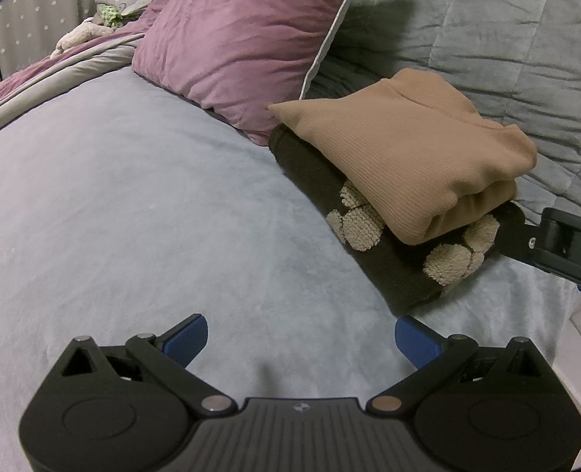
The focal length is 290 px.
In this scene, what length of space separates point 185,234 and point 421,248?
230 mm

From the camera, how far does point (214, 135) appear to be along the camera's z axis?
0.405 meters

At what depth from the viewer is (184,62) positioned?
42.6 cm

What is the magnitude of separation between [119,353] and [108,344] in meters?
0.176

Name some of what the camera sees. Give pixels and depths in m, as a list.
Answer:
- bed (143, 214): 0.305 m

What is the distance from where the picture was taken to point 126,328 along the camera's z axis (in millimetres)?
221

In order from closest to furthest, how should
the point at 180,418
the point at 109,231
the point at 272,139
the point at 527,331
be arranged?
the point at 180,418 < the point at 527,331 < the point at 109,231 < the point at 272,139

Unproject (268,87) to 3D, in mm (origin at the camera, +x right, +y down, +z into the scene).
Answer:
(-32, -203, 359)

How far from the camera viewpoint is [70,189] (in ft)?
1.065

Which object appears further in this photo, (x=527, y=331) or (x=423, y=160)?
(x=527, y=331)

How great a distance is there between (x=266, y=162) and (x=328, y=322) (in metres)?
0.223

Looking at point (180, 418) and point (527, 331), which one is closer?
point (180, 418)

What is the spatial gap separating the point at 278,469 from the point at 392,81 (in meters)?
0.321

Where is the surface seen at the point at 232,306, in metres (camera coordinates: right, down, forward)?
(-0.051, 0.061, 0.246)

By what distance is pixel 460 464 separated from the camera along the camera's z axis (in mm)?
33

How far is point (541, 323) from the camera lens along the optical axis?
0.227 m

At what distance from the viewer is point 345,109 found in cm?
24.8

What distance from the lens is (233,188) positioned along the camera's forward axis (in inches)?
13.30
